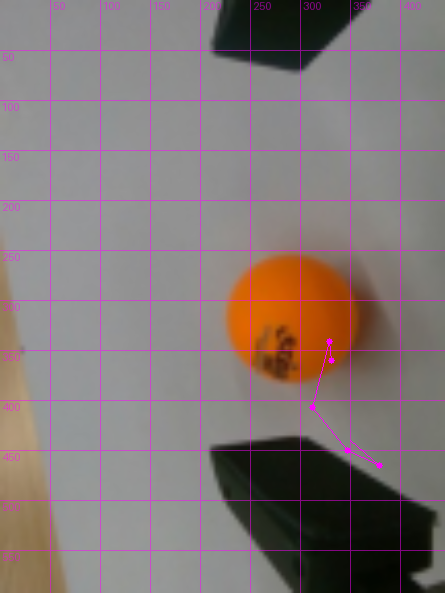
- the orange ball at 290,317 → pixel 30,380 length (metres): 0.184
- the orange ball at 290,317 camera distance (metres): 0.109
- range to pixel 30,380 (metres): 0.232
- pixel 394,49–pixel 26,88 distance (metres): 0.238
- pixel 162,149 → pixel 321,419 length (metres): 0.141
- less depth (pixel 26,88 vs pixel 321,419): pixel 321,419
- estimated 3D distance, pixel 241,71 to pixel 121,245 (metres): 0.097
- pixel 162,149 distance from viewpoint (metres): 0.194
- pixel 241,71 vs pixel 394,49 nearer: pixel 394,49
